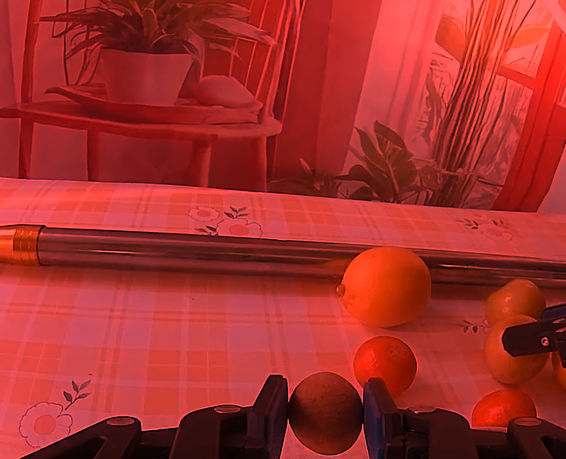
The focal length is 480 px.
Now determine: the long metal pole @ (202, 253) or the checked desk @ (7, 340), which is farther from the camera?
The long metal pole.
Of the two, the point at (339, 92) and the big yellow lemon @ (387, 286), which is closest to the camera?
The big yellow lemon @ (387, 286).
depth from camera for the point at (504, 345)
About 26.9 centimeters.
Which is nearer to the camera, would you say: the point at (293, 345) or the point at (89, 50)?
The point at (293, 345).
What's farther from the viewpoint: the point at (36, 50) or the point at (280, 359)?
The point at (36, 50).
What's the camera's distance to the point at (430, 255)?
About 36.7 centimeters.
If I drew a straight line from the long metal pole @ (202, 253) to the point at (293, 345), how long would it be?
About 9.4 centimeters.
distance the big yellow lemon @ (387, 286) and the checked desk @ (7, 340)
About 25.0 centimeters.
